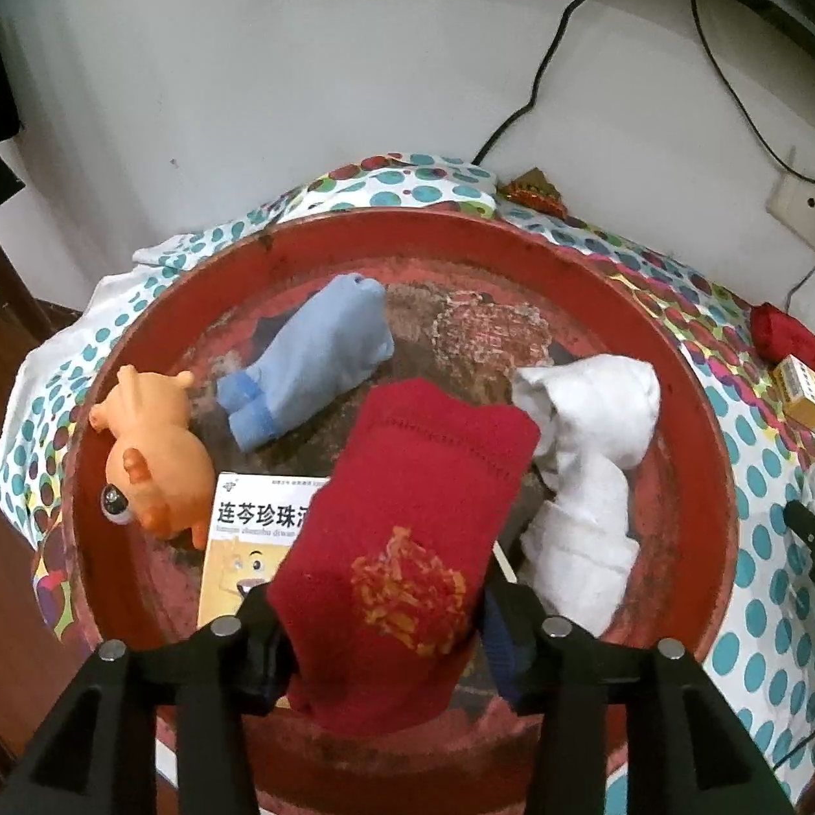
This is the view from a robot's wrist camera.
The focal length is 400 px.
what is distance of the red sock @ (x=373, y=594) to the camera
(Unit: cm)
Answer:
approximately 8.8 cm
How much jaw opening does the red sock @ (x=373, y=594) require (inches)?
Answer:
approximately 1.9 in
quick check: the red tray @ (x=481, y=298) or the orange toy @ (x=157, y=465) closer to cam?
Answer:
the orange toy
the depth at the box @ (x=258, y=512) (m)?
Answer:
approximately 0.137 m
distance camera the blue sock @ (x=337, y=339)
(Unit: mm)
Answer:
approximately 162 mm
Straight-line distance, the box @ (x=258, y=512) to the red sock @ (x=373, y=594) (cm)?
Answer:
approximately 6.6 cm
